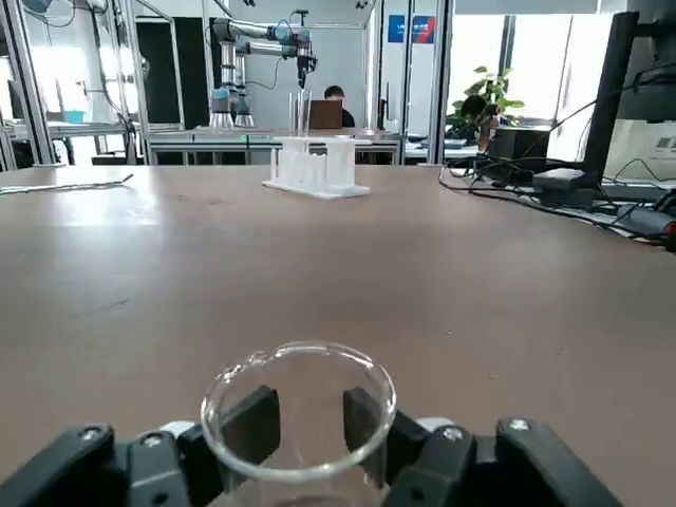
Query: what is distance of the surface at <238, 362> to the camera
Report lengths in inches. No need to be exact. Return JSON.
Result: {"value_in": 9}
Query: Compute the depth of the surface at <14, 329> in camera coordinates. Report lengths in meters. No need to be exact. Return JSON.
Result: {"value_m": 0.25}
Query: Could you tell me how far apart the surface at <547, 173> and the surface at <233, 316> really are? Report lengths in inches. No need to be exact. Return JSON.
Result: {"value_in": 27}
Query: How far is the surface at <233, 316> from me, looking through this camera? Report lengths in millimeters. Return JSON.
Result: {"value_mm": 276}
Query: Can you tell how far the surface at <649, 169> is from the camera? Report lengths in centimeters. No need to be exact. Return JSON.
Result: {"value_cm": 104}
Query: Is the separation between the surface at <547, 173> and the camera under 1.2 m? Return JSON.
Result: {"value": true}
